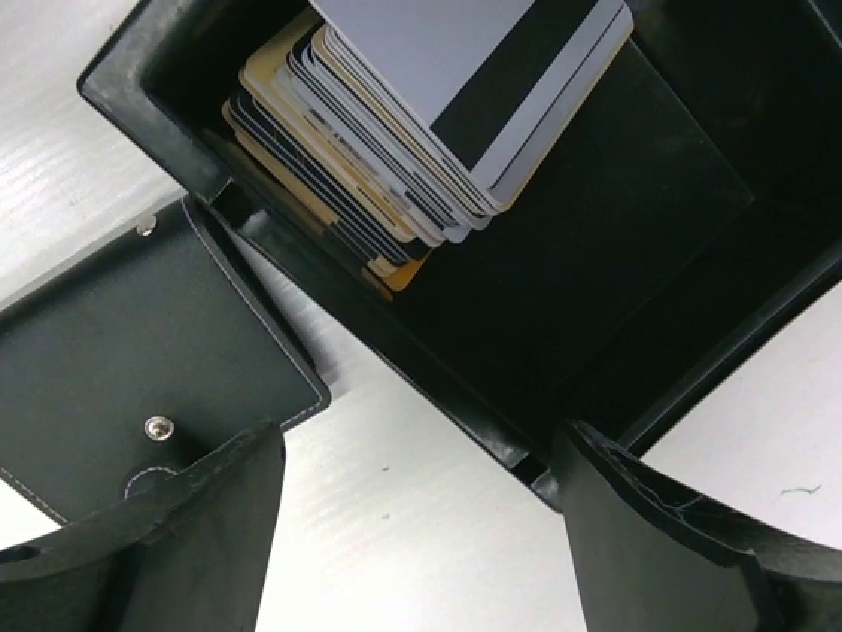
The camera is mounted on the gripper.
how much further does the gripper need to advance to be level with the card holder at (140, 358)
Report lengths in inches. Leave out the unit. 1.8
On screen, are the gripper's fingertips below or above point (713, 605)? above
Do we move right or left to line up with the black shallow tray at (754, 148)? right
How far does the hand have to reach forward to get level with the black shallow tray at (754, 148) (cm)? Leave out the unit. 8.9
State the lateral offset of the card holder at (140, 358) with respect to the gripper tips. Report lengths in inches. left 3.4
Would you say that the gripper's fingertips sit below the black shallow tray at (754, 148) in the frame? yes
